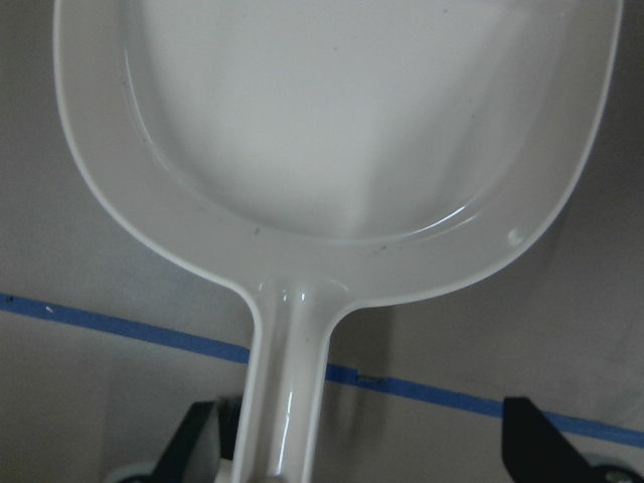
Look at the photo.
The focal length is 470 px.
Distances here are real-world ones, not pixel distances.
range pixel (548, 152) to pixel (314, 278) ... 0.125 m.
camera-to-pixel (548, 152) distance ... 0.220 m.
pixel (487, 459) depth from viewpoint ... 0.266 m.
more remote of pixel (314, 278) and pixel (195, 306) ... Pixel (195, 306).
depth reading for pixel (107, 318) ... 0.253 m.
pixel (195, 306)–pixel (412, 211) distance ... 0.125 m.
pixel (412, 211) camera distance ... 0.239 m.
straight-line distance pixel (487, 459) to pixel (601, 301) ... 0.109 m.
